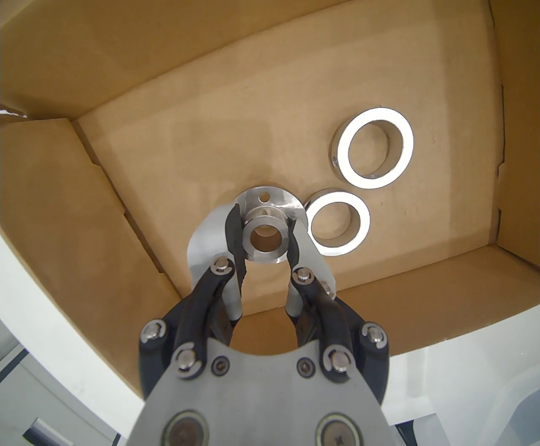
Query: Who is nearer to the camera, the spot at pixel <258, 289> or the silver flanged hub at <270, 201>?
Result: the silver flanged hub at <270, 201>
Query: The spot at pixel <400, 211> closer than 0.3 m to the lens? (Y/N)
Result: Y
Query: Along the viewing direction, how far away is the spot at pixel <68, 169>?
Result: 0.122 m
